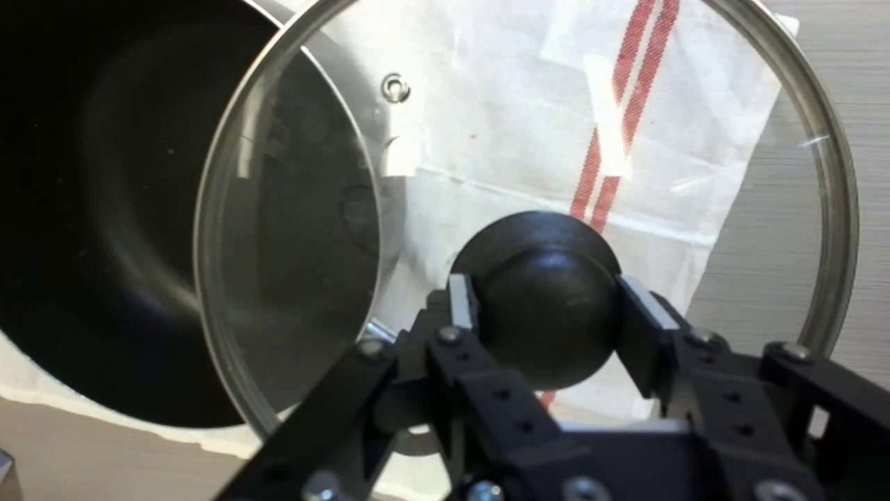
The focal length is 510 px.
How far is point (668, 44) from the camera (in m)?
0.304
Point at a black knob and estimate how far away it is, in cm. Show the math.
Location: (552, 323)
Edge pixels: (512, 214), (583, 381)
Apparent span = √((583 - 512)² + (381 - 214)²) = 181 px
True span ≈ 5.9 cm
Distance from the camera = focal length · true span / apparent span = 510 · 5.9 / 181 = 16.6 cm
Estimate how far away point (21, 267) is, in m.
0.308
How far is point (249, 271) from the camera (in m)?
0.208
